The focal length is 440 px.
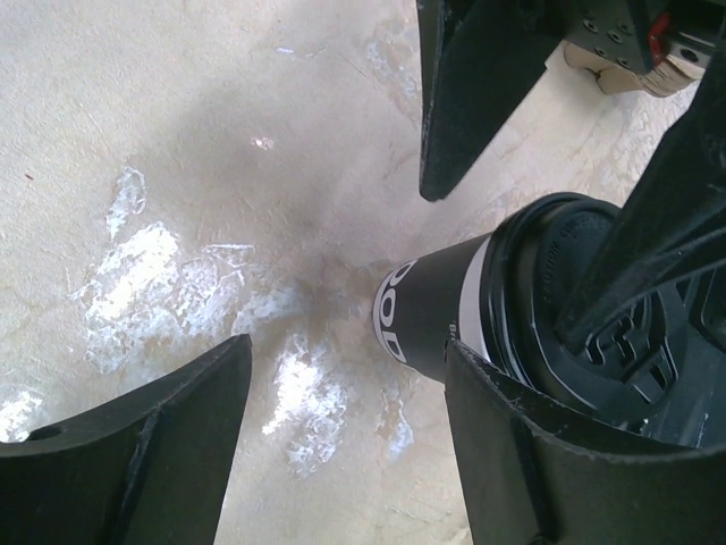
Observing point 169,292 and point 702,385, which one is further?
point 702,385

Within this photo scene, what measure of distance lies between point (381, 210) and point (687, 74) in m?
0.24

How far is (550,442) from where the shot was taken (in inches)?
2.65

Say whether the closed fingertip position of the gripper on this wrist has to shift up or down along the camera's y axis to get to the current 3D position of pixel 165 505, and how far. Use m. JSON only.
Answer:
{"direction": "down", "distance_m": 0.020}

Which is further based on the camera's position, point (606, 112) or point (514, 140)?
point (606, 112)

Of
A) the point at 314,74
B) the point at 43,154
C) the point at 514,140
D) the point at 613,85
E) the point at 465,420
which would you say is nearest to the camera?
the point at 465,420

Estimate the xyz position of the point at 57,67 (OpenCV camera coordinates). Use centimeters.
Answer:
(-14.0, -9.3, 19.5)

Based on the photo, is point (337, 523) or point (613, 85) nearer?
point (337, 523)

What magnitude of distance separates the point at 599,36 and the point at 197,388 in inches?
6.39

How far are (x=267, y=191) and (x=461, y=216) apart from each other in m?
0.13

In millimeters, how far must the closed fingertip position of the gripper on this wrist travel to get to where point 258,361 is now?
88

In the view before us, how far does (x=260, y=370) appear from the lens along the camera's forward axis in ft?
0.72

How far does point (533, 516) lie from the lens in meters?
0.07

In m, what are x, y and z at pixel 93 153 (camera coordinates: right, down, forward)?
(-0.125, -0.055, 0.197)

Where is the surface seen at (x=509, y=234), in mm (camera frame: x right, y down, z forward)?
(47, -14, 148)

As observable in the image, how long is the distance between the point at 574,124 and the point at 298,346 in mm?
279

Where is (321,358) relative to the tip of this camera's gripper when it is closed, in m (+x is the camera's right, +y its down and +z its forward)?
(-0.018, 0.019, 0.086)

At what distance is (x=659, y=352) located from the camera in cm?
15.7

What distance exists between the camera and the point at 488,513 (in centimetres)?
9.6

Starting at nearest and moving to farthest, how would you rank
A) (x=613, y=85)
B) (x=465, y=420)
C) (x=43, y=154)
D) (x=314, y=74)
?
(x=465, y=420)
(x=43, y=154)
(x=314, y=74)
(x=613, y=85)

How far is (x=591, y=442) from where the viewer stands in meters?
0.07

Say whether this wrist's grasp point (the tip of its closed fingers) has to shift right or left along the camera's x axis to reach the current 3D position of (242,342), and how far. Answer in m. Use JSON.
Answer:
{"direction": "left", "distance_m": 0.033}

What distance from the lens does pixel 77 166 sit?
0.637 ft

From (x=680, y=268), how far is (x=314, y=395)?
0.17 meters

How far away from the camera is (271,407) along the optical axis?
0.22 m

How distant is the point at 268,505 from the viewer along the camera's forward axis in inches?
8.43

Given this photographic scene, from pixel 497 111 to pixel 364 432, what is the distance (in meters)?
0.17
